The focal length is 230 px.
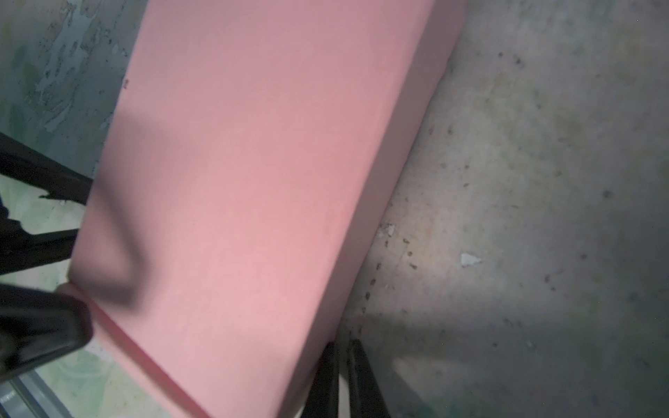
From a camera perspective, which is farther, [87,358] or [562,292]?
[87,358]

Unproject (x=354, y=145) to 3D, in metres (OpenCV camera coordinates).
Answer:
(0.004, -0.018, 0.062)

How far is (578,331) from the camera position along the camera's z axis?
0.249 feet

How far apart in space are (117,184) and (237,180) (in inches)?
2.20

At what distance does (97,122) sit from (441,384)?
24.7cm

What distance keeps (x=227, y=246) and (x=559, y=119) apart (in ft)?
0.383

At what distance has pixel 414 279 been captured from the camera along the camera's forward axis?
0.301 feet

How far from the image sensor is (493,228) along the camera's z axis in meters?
0.085

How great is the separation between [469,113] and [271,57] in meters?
0.072

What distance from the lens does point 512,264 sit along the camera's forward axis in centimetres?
8.2

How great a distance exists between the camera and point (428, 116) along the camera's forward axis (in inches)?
3.67

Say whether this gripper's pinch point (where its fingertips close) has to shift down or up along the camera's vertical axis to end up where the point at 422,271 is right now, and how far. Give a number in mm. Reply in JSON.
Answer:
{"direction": "up", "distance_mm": 31}

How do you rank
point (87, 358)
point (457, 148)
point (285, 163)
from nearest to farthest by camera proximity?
point (285, 163)
point (457, 148)
point (87, 358)

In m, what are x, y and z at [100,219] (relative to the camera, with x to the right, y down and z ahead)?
(-0.093, 0.000, 0.092)

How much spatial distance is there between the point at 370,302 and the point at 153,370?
3.07 inches

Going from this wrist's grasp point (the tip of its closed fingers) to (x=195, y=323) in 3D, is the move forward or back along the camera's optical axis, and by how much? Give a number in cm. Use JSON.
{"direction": "back", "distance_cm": 2.0}

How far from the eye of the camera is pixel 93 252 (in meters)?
0.092

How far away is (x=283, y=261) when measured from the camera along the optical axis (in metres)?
0.067

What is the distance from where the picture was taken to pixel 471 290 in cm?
8.6

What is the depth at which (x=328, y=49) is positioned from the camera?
6.4 cm

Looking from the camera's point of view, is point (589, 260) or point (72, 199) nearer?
point (589, 260)

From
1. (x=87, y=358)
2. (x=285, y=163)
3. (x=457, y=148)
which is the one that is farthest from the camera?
(x=87, y=358)

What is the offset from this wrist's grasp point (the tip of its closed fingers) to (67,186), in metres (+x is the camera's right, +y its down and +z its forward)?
(-0.119, -0.064, 0.009)

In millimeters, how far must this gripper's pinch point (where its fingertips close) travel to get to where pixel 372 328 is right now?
17

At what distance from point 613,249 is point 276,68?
117 mm

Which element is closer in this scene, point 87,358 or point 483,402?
point 483,402

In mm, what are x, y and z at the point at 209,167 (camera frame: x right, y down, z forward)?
(-42, -16, 76)
